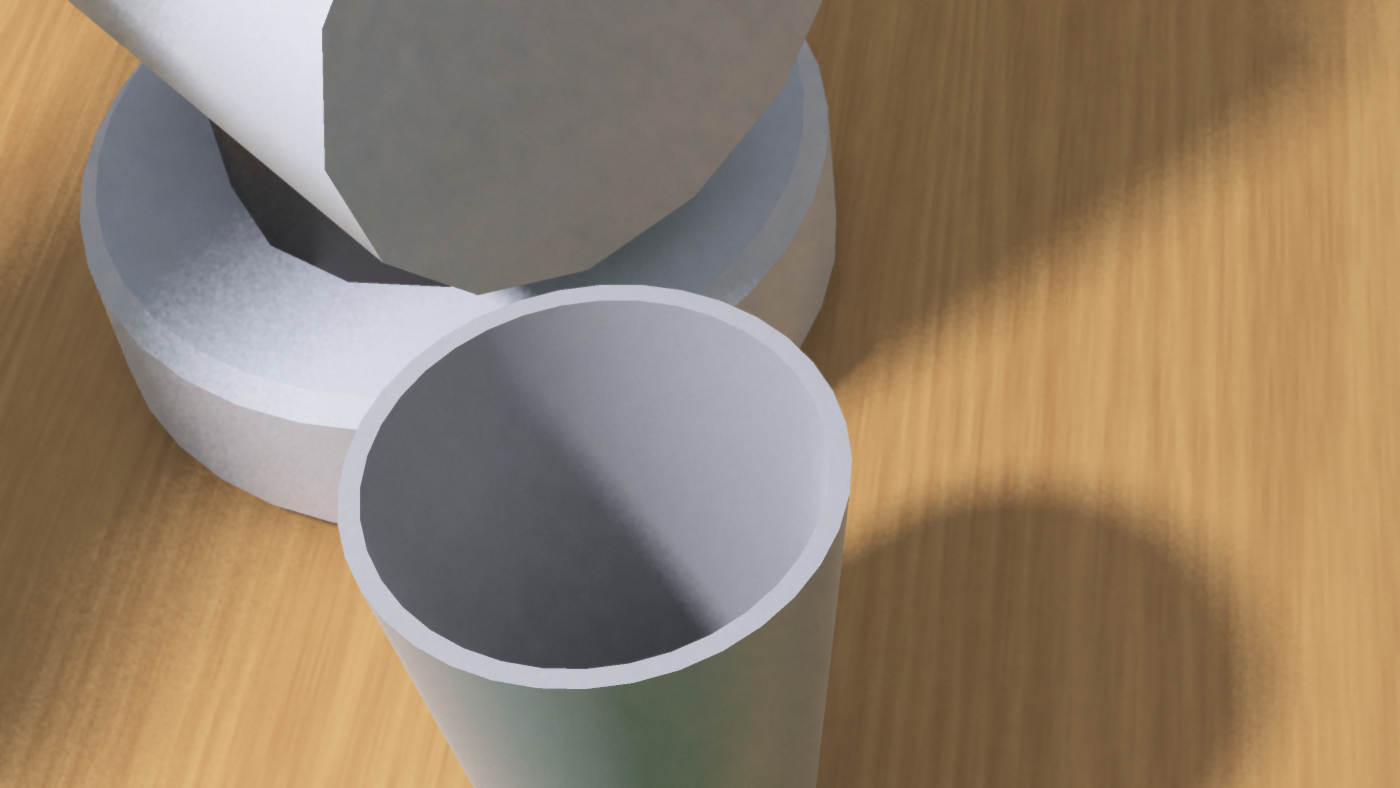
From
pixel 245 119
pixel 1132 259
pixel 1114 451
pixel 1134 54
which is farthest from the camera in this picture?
pixel 1134 54

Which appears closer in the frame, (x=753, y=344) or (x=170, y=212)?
(x=753, y=344)

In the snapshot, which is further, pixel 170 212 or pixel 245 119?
pixel 170 212

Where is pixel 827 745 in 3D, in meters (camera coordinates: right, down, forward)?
(0.020, 0.056, 0.402)

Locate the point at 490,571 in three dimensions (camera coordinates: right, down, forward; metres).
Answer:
(-0.031, 0.027, 0.376)

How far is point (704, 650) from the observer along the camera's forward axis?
0.313 m

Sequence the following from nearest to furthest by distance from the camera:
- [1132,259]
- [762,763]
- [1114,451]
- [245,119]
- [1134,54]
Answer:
[762,763] < [245,119] < [1114,451] < [1132,259] < [1134,54]

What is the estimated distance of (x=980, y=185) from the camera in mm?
481

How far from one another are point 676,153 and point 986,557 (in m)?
0.086

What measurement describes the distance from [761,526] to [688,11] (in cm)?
8.3

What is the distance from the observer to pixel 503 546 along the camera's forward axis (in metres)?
0.376

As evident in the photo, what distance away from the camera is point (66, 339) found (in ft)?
1.567

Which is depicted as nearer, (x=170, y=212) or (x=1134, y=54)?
(x=170, y=212)

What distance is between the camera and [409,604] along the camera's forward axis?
349mm

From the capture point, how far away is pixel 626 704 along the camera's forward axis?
0.316 m

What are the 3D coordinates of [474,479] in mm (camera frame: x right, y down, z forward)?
(-33, 12, 365)

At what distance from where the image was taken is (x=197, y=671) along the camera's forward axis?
423 millimetres

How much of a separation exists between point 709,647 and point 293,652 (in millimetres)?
131

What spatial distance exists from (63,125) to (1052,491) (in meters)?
0.223

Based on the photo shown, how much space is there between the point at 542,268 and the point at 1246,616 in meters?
0.128

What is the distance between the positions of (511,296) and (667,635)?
6.6cm

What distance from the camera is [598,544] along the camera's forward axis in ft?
1.266

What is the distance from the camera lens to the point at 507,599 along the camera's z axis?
38.2 cm
